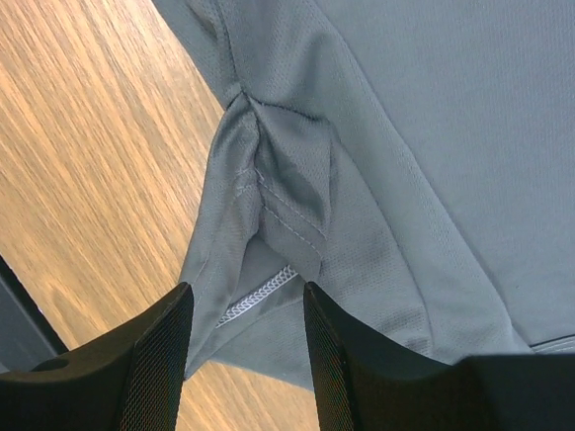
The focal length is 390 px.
Distance, please: fingertips to the grey cloth at 391,160.
1. 7.9 centimeters 2. 3.8 centimeters 3. 1.9 centimeters
Answer: 1
